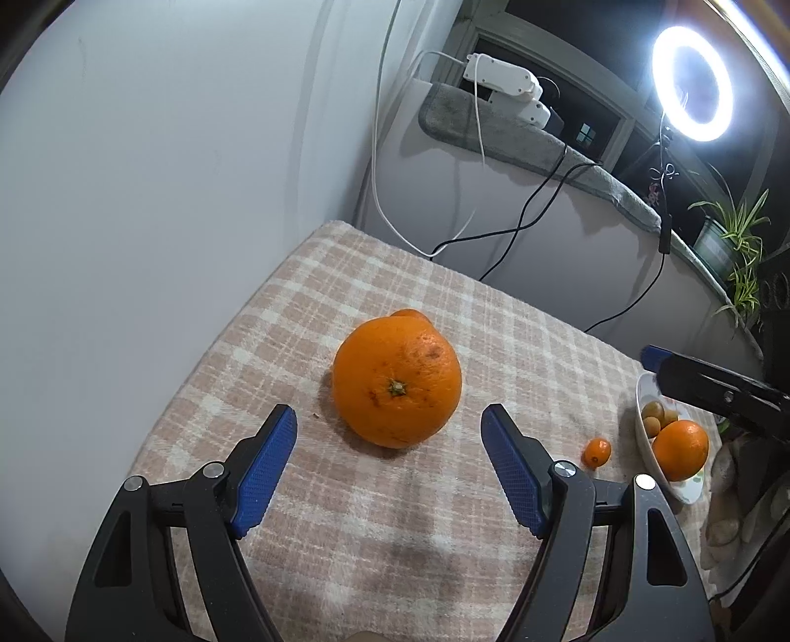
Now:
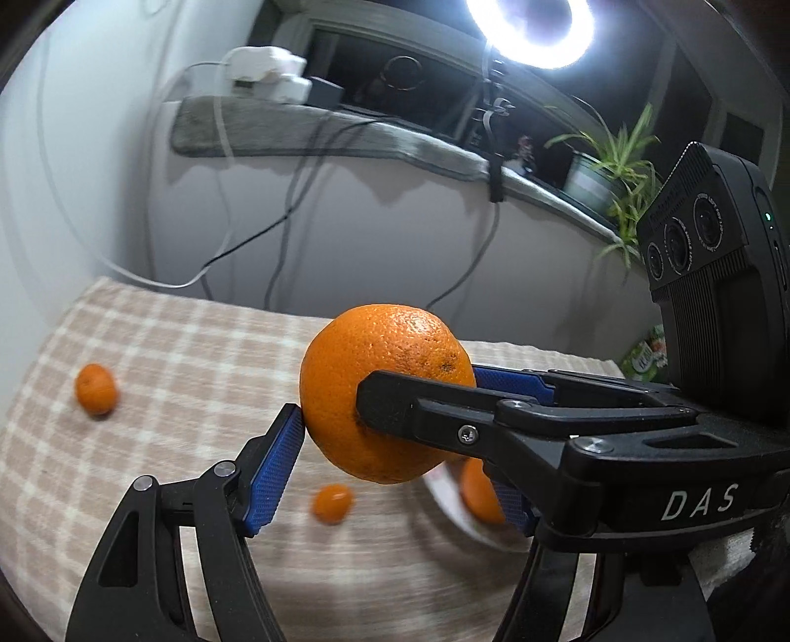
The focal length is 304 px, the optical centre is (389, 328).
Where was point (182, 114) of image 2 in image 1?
[435, 97]
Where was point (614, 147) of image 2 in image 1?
[736, 220]
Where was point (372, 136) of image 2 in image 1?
[593, 176]
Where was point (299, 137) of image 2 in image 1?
[541, 158]
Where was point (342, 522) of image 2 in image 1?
[595, 469]
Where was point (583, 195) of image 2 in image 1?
[709, 256]
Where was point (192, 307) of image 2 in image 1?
[460, 279]
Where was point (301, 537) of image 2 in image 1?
hidden
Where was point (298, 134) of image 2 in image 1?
[540, 155]
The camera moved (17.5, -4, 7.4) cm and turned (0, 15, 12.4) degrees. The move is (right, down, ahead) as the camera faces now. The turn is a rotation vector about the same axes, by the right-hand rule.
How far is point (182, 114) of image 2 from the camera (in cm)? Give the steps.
Same point in image 1: (435, 97)
Lens distortion: too large to triangulate
Estimated depth ≈ 24.6 cm
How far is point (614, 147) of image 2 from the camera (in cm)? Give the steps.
Same point in image 1: (736, 220)
Lens distortion: too large to triangulate
Estimated depth ≈ 42.6 cm
